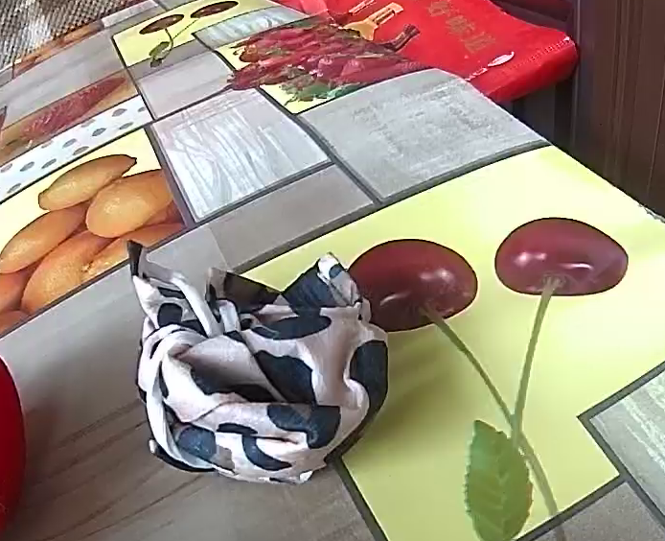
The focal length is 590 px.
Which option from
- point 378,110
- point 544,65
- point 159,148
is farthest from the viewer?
point 544,65

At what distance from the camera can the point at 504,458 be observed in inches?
4.77

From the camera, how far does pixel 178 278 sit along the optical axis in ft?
0.417

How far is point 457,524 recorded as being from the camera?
11.2cm

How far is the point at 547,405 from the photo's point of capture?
0.423 feet

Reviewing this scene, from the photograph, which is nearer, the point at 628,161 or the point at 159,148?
the point at 159,148

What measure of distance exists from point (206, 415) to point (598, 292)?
109 millimetres

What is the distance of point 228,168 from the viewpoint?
24.6cm

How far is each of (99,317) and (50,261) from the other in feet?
0.188

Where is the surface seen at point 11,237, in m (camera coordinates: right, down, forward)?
(-0.154, -0.024, 0.257)

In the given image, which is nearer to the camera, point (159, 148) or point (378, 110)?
point (378, 110)

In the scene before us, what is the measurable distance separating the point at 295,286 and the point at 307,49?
0.242 m

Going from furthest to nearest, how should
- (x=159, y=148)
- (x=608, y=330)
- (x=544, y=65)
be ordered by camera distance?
(x=544, y=65), (x=159, y=148), (x=608, y=330)

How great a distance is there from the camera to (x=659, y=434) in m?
0.116

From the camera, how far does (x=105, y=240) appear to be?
0.749 feet

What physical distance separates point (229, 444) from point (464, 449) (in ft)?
0.173

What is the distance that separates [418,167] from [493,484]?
0.426 feet

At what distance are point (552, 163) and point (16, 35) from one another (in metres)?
0.676

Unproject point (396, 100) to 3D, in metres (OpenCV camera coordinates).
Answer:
(0.027, -0.077, 0.256)

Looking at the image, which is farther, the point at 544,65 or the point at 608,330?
the point at 544,65

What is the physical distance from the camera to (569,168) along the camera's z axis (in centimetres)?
20.0

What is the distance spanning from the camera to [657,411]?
0.120 metres

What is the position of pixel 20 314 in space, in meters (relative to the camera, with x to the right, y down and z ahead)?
(-0.121, 0.011, 0.207)
